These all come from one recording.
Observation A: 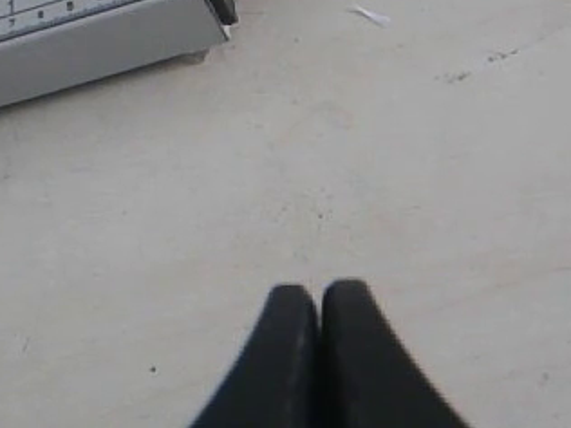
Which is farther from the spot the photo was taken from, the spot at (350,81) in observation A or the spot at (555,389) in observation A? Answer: the spot at (350,81) in observation A
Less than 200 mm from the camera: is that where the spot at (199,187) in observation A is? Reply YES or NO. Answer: NO
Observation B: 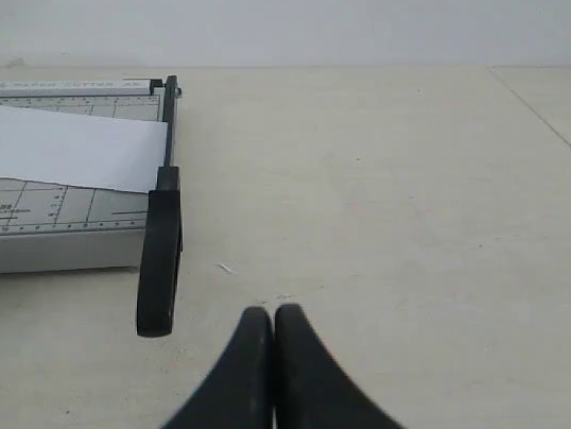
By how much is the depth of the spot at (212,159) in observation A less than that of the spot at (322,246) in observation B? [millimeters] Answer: 104 mm
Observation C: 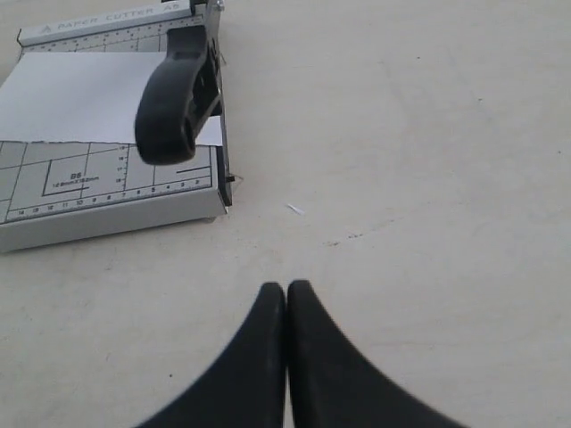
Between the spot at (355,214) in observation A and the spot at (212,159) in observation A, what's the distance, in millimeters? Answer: roughly 54 mm
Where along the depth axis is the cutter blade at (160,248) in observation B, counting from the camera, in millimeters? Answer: roughly 279 mm
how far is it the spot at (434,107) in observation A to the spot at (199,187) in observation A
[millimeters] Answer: roughly 81 mm
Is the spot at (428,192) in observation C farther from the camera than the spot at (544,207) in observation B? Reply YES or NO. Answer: NO
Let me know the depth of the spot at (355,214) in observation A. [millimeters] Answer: roughly 278 mm
